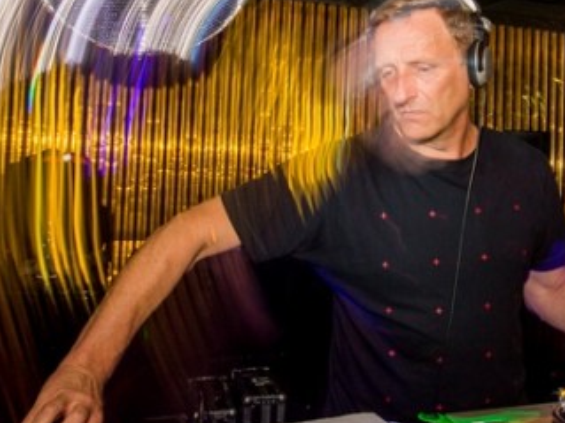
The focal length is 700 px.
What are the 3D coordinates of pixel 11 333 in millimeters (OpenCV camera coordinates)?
(-1385, 615, 4091)

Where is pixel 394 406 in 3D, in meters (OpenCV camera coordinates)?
(0.29, 0.49, 1.83)

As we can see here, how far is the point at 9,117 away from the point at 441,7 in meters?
2.72

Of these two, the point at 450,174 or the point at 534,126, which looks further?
the point at 534,126

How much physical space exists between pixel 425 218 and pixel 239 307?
2.27 m

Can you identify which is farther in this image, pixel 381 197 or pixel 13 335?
pixel 13 335

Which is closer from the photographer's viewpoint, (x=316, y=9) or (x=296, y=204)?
(x=296, y=204)

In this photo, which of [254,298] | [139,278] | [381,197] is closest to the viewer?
[139,278]

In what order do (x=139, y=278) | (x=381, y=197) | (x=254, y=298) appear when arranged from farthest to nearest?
(x=254, y=298) > (x=381, y=197) > (x=139, y=278)

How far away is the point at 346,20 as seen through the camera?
4.22 metres

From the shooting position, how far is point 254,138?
4.17 metres

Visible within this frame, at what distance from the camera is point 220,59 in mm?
4090

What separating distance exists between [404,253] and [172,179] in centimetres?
244

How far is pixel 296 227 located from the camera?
1878mm

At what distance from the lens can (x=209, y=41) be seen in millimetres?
4010

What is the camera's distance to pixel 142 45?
2.98 metres

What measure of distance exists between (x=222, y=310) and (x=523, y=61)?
8.10 feet

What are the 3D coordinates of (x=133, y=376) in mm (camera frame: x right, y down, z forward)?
(-592, 669, 3175)

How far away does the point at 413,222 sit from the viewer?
1.92m

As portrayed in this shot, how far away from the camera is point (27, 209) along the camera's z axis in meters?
4.01

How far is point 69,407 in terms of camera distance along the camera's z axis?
48.5 inches

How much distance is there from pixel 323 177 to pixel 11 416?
2970mm

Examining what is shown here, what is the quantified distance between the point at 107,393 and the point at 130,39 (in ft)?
4.48
